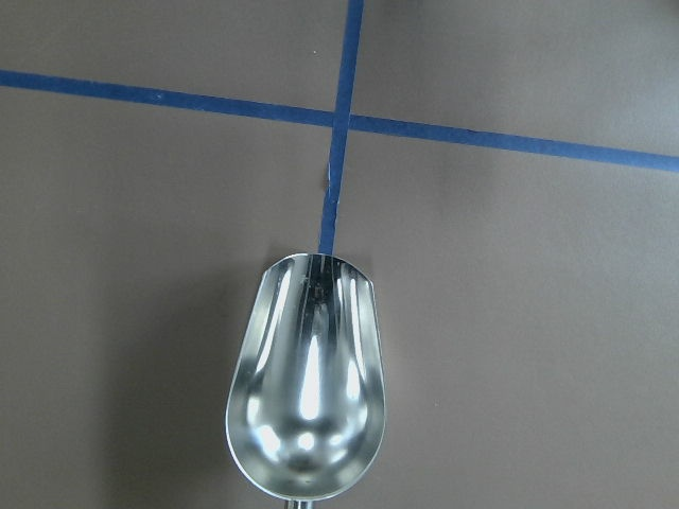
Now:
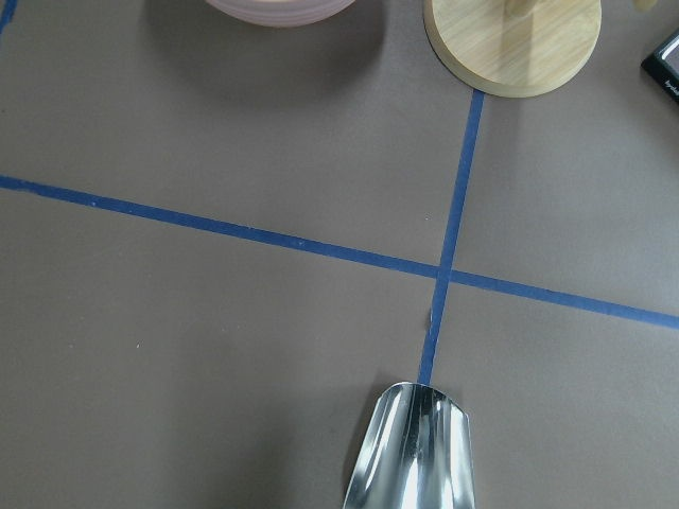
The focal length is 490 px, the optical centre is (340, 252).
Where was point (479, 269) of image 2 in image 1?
[383, 111]
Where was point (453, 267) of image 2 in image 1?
[352, 112]
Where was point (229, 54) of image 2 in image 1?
out of view
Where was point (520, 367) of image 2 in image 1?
[437, 224]
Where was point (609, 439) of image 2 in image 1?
[542, 297]
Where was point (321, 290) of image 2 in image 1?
[192, 152]
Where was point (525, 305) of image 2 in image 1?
[441, 151]
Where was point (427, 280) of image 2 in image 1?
[321, 130]
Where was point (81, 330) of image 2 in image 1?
out of view
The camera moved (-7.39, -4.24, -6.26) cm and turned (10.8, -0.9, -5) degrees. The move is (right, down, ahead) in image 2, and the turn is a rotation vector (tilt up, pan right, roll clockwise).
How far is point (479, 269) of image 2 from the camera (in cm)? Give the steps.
Match in image 1: (383, 111)
Lens distortion: small
Without the rotation = (383, 111) rotated by (-10.8, 0.9, 5) degrees = (397, 211)
Disparity in x = 397 - 479 = -82 px
Pixels from centre = 397 - 340 = 57 px
Depth = (focal length * move right - pixels from centre * move ahead) / disparity = (490 * (-7.39) - 57 * (-6.26)) / (-82) = (-3621.1 - (-356.82)) / (-82) = -3264.28 / (-82) = 39.8 cm
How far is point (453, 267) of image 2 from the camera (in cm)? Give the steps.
Match in image 1: (352, 112)
Lens distortion: small
Without the rotation = (352, 112) rotated by (-10.8, 0.9, 5) degrees = (367, 210)
Disparity in x = 367 - 453 = -86 px
Pixels from centre = 367 - 340 = 27 px
Depth = (focal length * move right - pixels from centre * move ahead) / disparity = (490 * (-7.39) - 27 * (-6.26)) / (-86) = (-3621.1 - (-169.02)) / (-86) = -3452.08 / (-86) = 40.1 cm
